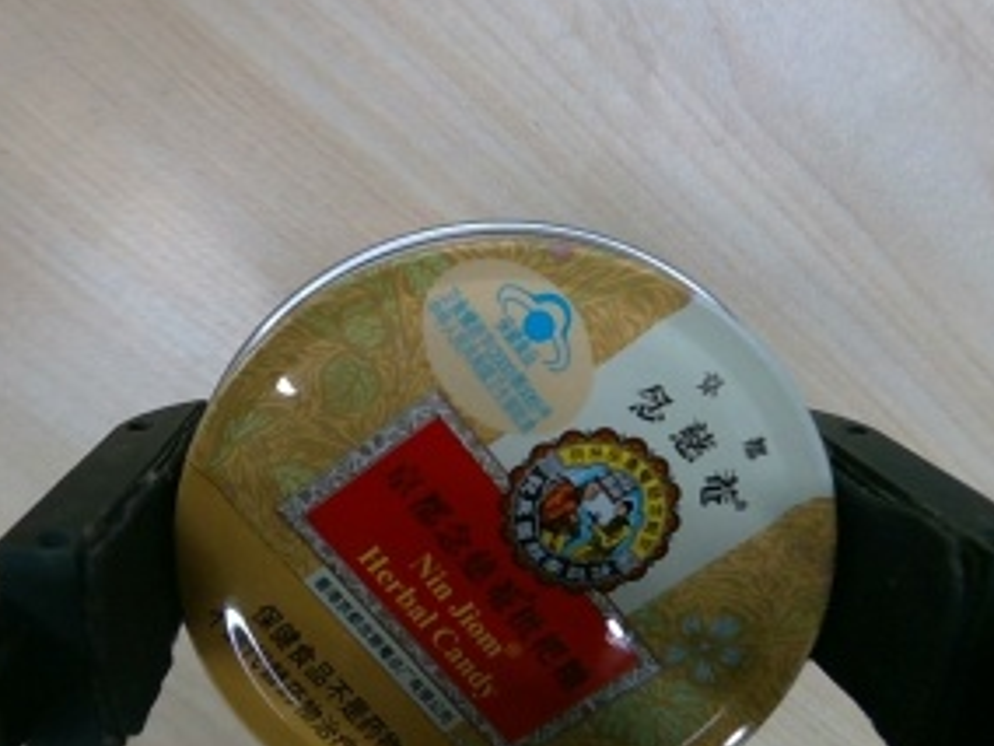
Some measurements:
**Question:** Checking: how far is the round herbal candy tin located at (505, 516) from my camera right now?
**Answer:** 6.9 cm

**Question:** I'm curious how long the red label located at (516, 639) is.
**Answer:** 3.1 cm

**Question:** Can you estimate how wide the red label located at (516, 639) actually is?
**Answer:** 1.3 cm

